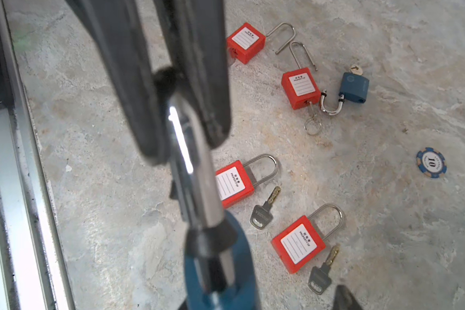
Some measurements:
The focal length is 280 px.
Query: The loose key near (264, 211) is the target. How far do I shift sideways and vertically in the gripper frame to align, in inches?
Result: right 0.2, down 4.9
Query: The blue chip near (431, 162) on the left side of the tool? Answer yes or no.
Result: No
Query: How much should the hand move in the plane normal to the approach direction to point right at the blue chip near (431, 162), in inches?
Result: right 8.9, down 3.9
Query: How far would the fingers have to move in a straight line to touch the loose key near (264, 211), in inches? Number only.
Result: 9.1
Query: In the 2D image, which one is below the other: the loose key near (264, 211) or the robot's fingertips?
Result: The robot's fingertips
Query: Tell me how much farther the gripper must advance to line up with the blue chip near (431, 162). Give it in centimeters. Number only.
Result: 25.6
